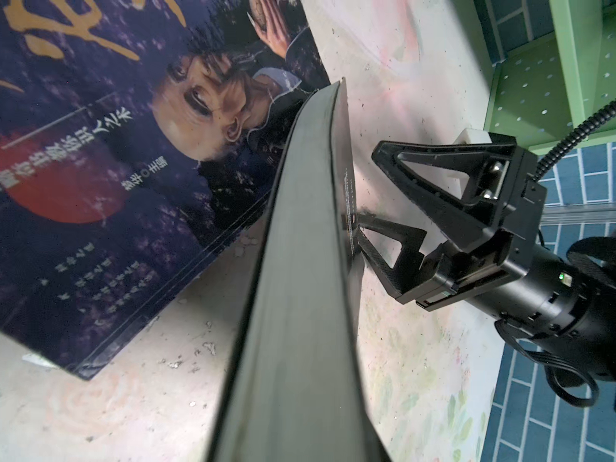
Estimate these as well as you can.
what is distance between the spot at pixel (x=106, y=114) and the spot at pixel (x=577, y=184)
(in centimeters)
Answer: Around 85.6 centimeters, point to point.
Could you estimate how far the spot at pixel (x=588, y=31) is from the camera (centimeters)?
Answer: 28.4 centimeters or so.
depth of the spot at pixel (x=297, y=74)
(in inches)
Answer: The spot at pixel (x=297, y=74) sits about 6.7 inches away.
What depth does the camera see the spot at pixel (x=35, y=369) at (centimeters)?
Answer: Depth: 11.9 centimeters.
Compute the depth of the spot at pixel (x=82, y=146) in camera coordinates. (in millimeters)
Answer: 108 millimeters or so.
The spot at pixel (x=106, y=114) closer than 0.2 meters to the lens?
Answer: Yes
